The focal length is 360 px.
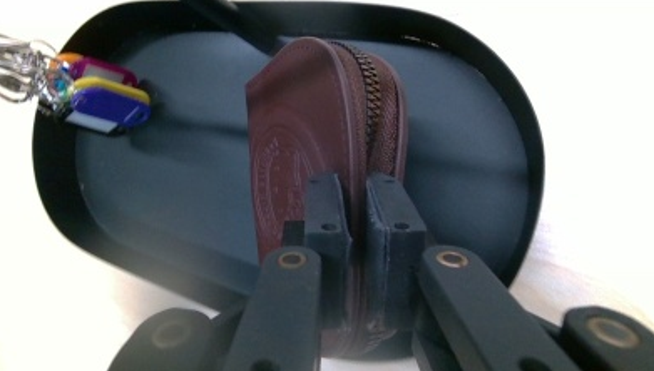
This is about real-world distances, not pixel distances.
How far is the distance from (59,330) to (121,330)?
62 mm

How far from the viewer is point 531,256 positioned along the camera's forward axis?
15.5 centimetres

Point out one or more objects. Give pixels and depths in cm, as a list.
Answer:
- black oval tray (500, 89): 15.5 cm

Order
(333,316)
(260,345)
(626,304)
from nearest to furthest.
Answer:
(260,345) → (333,316) → (626,304)

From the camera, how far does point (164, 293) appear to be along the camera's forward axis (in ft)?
0.73

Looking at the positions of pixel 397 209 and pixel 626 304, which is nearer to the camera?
pixel 397 209

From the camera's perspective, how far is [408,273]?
0.260 ft

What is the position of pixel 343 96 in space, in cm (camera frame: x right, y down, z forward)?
(0.5, -2.6, 10.4)

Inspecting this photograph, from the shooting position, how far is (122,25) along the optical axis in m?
0.23

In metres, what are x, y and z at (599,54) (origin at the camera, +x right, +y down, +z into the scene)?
(0.112, -0.054, 0.150)

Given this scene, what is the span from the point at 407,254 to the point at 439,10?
14.2cm

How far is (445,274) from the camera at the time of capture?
67 mm

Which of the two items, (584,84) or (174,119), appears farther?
(174,119)

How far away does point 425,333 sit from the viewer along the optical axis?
0.07m

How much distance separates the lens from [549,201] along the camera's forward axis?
154mm

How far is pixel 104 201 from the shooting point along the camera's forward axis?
0.812ft

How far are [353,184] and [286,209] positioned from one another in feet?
0.21
